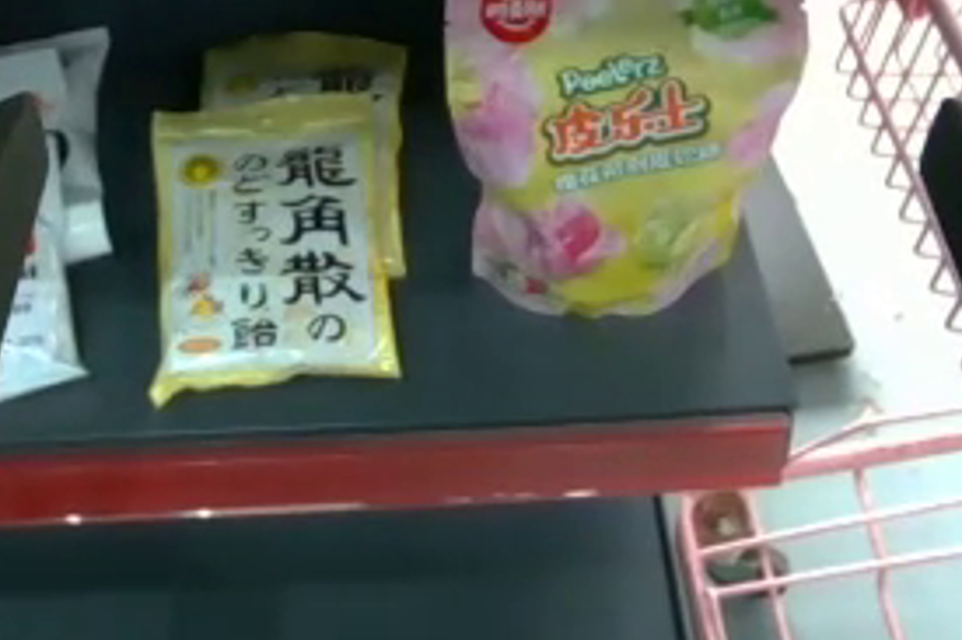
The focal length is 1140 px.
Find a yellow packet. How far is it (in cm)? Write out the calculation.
Position in the image: (267, 173)
Edges: (159, 257), (371, 236)
Size in pixels = √((371 - 159)² + (257 - 236)²) = 213 px
Physical size ≈ 12.1 cm
Distance = focal length · physical size / size in pixels = 1140 · 12.1 / 213 = 64.8 cm
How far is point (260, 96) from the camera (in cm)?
72.0
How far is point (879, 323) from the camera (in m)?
1.264
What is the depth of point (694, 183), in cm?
59.2
